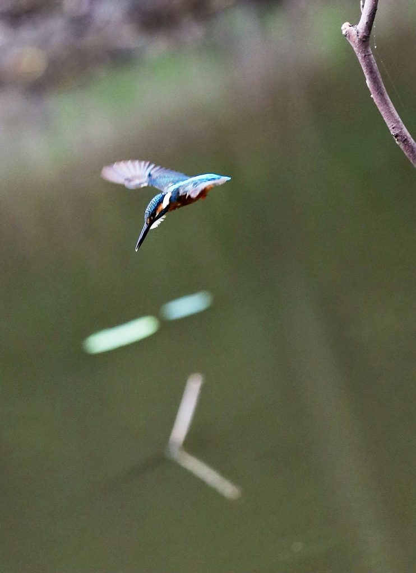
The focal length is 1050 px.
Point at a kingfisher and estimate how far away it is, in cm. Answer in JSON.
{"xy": [163, 182], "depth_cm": 133.2}
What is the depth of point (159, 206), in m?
1.23
